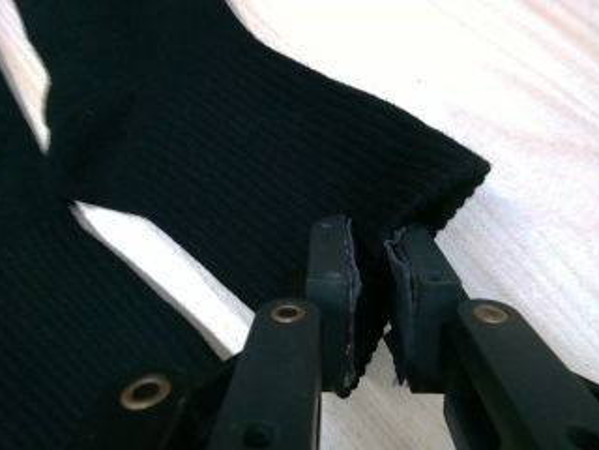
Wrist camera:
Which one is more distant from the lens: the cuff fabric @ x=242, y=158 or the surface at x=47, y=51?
The surface at x=47, y=51
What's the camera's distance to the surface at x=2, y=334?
12.1 centimeters
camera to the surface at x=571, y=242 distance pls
12.2 centimeters
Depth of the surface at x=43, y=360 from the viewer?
11.6 centimeters
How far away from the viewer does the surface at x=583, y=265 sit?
12.0 centimeters
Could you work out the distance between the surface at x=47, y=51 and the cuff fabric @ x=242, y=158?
10.4 centimeters
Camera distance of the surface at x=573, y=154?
12.8 centimeters
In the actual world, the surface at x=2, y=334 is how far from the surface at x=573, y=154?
18.3 centimeters
